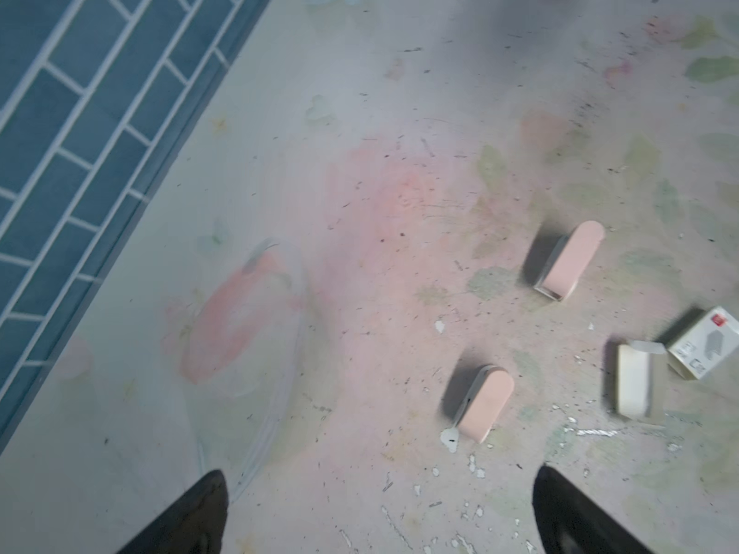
Tell me: the point at column 499, row 143 or the point at column 75, row 352, which is nearer the camera?
A) the point at column 499, row 143
B) the point at column 75, row 352
A
Calculate the distance from the point at column 240, row 457 to the point at column 621, row 160.
A) 18.9 inches
B) 9.9 inches
C) 5.1 inches
A
Find the distance between the point at column 499, row 143 and the point at column 14, row 338.
A) 13.5 inches
B) 24.1 inches
B
